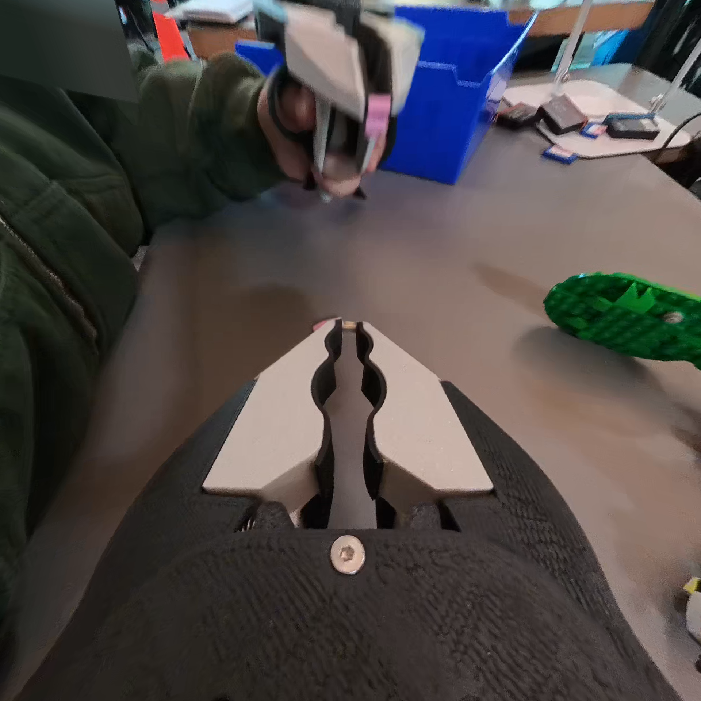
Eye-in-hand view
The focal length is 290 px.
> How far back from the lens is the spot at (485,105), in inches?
11.6 inches.
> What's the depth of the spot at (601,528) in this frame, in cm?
16.0 centimeters.
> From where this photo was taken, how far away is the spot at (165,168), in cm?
26.2 centimeters.
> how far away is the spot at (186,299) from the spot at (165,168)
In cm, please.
11.8 centimeters.
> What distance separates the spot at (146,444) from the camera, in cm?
19.3 centimeters.
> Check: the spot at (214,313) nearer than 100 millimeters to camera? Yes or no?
No.
